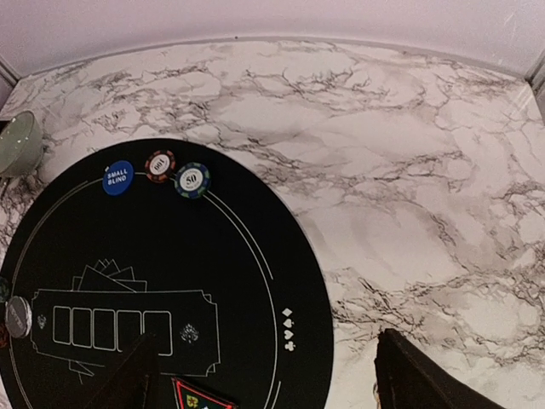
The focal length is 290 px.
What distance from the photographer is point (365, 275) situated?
265mm

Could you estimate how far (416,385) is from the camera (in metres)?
0.063

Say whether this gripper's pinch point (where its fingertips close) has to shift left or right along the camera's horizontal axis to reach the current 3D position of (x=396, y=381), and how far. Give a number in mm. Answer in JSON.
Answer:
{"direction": "right", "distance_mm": 42}

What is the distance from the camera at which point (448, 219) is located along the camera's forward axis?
0.891ft

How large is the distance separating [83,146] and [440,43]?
578 mm

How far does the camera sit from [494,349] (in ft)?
0.692

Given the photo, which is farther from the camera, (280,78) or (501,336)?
(280,78)

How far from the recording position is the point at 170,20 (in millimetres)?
420

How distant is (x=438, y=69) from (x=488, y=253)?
269 millimetres

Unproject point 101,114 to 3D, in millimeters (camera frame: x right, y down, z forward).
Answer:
(-259, -139, 403)

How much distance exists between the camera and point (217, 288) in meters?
0.277

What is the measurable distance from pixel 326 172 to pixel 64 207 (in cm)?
35.0

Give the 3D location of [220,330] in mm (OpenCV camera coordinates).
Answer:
(-42, 122, 261)

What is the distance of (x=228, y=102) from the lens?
36.8cm

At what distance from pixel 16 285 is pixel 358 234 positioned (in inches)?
18.31

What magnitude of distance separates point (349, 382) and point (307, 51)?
417 mm

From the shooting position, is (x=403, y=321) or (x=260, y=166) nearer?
(x=403, y=321)

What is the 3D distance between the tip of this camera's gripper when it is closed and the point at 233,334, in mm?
183

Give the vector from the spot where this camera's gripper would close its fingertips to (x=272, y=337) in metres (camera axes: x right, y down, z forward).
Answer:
(0.005, 0.073, 0.159)

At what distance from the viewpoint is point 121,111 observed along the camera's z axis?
398 millimetres

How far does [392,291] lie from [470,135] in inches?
8.84

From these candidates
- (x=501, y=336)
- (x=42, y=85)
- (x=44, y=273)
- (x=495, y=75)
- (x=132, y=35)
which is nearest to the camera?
(x=501, y=336)

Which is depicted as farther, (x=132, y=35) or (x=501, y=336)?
(x=132, y=35)

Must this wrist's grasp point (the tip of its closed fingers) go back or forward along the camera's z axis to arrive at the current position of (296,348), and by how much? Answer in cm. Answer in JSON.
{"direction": "forward", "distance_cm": 15.3}

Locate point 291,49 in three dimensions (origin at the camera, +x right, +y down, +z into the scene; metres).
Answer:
(0.039, -0.225, 0.394)

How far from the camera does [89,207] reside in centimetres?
33.6

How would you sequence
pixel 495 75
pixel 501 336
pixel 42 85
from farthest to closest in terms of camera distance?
pixel 42 85 > pixel 495 75 > pixel 501 336
